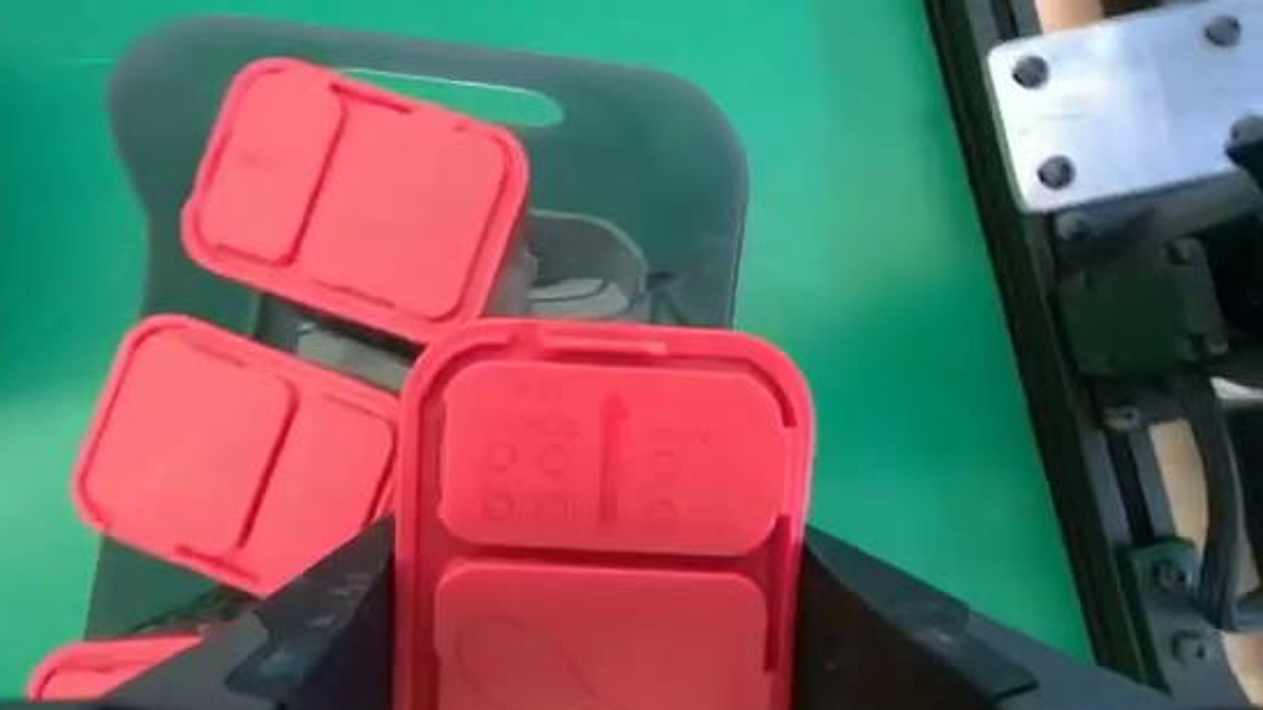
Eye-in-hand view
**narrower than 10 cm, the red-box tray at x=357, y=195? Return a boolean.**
true

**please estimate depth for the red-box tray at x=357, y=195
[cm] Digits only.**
15.5

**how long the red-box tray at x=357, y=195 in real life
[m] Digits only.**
0.067

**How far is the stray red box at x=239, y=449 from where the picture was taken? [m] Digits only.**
0.153

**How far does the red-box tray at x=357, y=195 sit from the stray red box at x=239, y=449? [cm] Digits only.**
5.8

